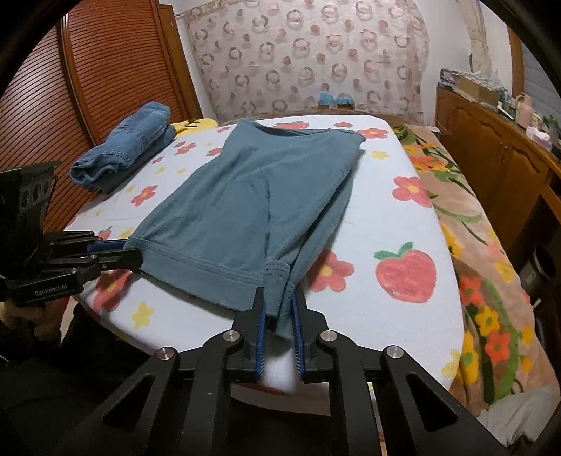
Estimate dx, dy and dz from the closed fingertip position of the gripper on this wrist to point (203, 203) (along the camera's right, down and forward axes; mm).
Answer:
(-81, -80, 98)

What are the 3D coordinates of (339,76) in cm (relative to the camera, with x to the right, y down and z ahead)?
(53.4, -150.1, 156.0)

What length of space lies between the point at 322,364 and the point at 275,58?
232.7 cm

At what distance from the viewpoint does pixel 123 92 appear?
79.9cm

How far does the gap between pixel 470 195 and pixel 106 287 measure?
0.908 metres

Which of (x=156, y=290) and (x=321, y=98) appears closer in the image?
(x=156, y=290)

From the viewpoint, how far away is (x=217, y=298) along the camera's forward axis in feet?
0.492

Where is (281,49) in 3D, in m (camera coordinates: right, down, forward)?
(0.019, -1.783, 1.500)

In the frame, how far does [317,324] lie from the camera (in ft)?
0.283

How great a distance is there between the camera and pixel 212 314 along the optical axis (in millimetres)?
150

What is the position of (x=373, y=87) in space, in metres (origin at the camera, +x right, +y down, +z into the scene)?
(0.838, -1.400, 1.528)

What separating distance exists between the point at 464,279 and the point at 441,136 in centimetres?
177.8

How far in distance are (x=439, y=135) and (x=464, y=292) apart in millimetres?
1818

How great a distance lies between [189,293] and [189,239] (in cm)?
5.6

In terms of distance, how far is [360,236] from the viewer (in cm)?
17.0

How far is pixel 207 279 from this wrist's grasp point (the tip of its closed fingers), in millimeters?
64

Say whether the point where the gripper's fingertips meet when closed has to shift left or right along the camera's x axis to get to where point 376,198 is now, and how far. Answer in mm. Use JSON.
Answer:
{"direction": "right", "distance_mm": 90}

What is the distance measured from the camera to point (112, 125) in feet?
2.612

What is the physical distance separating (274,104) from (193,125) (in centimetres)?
118.1

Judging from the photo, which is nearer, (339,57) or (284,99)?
(339,57)

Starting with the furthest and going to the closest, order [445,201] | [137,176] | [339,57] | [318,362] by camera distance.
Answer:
[339,57] > [445,201] > [137,176] > [318,362]

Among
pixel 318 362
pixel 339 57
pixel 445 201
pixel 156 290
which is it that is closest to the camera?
pixel 318 362

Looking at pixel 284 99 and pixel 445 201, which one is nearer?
pixel 445 201

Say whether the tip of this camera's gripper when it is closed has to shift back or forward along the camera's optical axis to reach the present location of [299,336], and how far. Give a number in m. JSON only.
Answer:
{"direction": "back", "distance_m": 0.048}

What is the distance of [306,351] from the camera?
0.240 ft

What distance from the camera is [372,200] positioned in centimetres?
19.6

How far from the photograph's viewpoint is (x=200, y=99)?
202.3 cm
